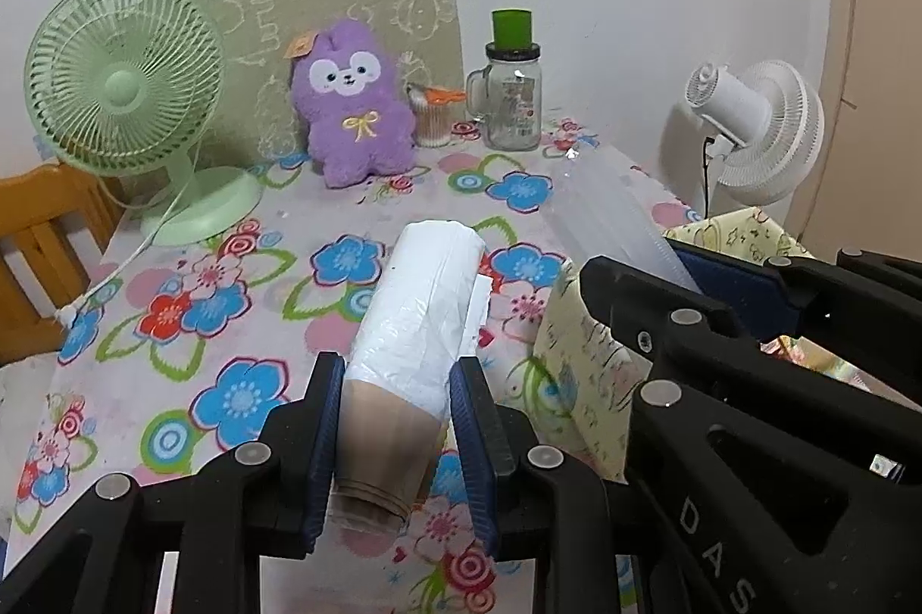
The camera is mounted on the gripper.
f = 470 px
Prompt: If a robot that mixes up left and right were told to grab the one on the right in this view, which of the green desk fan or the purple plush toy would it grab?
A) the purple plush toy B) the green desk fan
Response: B) the green desk fan

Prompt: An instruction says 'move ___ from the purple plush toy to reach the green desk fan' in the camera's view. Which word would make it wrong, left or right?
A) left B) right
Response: B) right

